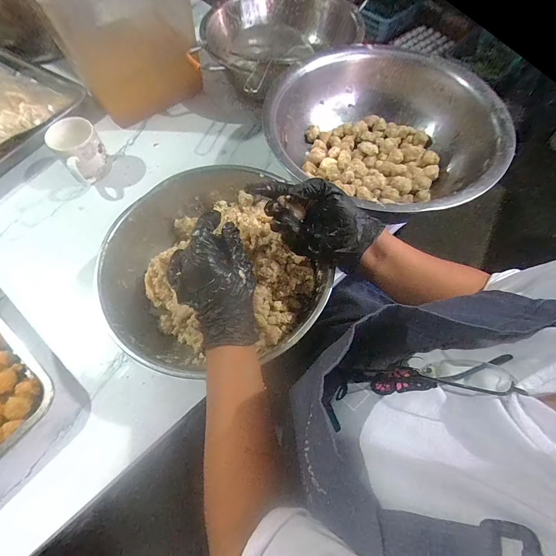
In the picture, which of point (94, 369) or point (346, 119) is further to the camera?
point (346, 119)

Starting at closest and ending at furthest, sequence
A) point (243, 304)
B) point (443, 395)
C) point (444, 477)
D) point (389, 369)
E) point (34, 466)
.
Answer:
1. point (444, 477)
2. point (443, 395)
3. point (389, 369)
4. point (243, 304)
5. point (34, 466)

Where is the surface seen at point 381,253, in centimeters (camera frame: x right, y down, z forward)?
(12.2, -2.9, 36.5)

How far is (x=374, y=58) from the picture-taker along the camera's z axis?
0.605 metres

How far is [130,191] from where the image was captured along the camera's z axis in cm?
61.4

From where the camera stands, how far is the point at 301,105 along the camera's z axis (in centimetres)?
61.9

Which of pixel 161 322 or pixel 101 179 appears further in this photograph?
pixel 101 179

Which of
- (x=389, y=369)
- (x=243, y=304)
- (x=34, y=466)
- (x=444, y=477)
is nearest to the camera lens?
(x=444, y=477)

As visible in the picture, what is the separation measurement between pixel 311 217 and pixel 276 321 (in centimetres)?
15.4

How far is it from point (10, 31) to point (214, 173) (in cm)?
71.0

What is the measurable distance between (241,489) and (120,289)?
0.305m

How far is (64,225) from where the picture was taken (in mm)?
598

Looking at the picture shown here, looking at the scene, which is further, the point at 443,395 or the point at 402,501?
the point at 443,395

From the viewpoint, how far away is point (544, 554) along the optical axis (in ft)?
0.399

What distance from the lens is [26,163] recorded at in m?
0.640

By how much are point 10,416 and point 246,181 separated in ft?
1.552

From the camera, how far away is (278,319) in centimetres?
43.1

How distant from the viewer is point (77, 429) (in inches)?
17.10

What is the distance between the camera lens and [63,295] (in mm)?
542

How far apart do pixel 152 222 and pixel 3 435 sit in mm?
352

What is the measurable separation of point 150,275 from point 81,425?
23.6 cm

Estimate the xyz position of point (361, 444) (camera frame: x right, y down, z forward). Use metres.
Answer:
(0.055, 0.110, 0.204)

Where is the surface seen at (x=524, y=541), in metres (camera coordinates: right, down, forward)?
(0.101, 0.108, 0.127)
